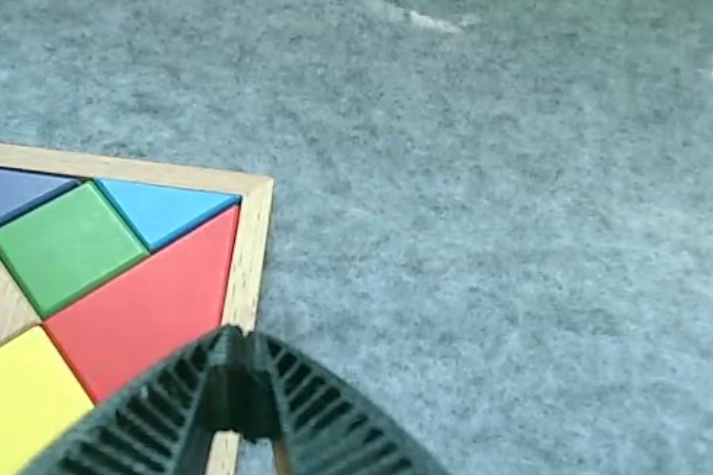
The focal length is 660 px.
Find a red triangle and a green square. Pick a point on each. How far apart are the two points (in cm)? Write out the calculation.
Red triangle: at (165, 301), depth ≈ 18.8 cm
Green square: at (65, 249), depth ≈ 19.4 cm
Difference across the image ≈ 3.4 cm
Depth difference = 19.4 - 18.8 = 0.6 cm
Straight-line distance = sqrt(difference across the image^2 + depth difference^2) = sqrt(3.4^2 + 0.6^2) = 3.5 cm
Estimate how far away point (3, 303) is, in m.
0.19
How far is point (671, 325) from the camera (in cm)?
20.4
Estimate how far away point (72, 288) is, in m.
0.19
